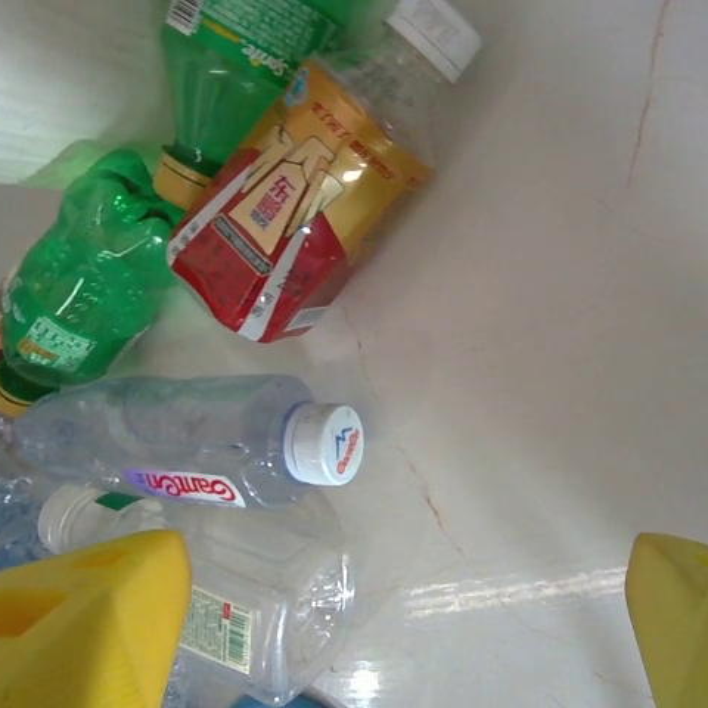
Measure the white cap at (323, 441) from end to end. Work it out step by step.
Real size: about 3.0 cm
Edges: (323, 404), (323, 484)
Size in pixels = 484 - 404 = 80 px
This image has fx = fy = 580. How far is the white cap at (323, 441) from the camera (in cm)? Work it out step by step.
Depth = focal length * real size / size in pixels = 580 * 3.0 / 80 = 21.8 cm
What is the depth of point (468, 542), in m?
0.234
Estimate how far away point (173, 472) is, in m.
0.234
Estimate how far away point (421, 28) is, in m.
0.186
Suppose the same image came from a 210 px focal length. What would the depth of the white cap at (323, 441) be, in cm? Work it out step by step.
Depth = focal length * real size / size in pixels = 210 * 3.0 / 80 = 7.9 cm
